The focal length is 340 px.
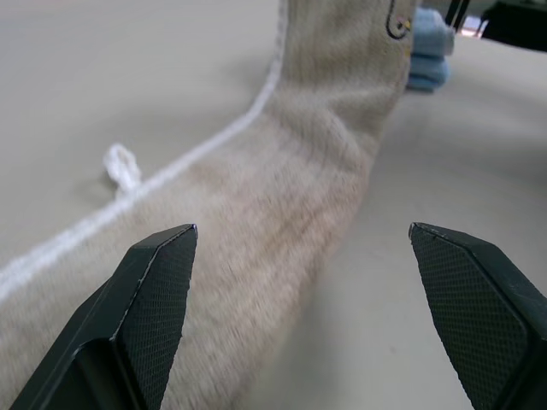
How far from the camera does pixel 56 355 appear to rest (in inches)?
2.19

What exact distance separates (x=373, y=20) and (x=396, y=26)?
13 mm

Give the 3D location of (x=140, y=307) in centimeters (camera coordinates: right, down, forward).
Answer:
(-2.6, 2.0, 6.6)

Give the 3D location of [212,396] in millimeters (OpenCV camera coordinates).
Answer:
(-20, 61, 107)

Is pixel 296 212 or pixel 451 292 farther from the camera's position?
pixel 296 212

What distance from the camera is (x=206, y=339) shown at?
121 millimetres

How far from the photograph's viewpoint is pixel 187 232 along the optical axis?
0.314 feet

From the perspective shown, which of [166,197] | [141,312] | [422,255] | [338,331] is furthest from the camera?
[166,197]

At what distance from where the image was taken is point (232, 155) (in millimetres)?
202

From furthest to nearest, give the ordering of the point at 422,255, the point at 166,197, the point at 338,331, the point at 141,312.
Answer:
the point at 166,197 → the point at 338,331 → the point at 422,255 → the point at 141,312

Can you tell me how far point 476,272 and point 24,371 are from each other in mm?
134

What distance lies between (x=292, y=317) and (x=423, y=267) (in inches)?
2.27

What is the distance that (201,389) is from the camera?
108 millimetres

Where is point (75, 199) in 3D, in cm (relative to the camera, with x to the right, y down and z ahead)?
(-10.4, -0.4, 17.7)

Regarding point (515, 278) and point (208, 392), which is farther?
point (208, 392)

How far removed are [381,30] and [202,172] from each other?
12.8cm

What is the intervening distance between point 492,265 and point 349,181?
11.6 centimetres

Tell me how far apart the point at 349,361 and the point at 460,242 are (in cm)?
6.8

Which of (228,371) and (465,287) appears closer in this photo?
(465,287)

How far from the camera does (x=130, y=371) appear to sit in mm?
61

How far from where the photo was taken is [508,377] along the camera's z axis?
62mm

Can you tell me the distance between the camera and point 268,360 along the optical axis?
121 millimetres

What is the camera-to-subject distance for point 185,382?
0.357ft
